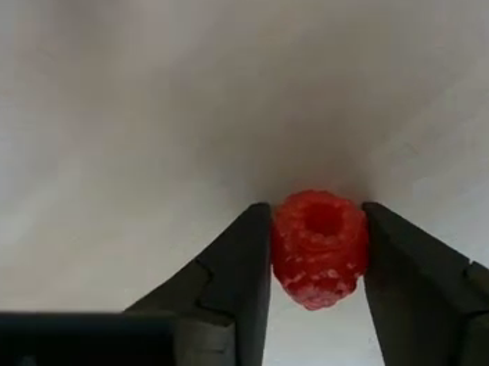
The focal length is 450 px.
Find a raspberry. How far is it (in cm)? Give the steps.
Position in the image: (320, 228)
Edges: (319, 192), (319, 308)
Size in the image = 308 - 192 = 116 px
Real size ≈ 2.4 cm
Depth = focal length × real size / size in the image = 450 × 2.4 / 116 = 9.3 cm
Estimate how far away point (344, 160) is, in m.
0.11
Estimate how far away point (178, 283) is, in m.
0.07
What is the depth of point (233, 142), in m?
0.11
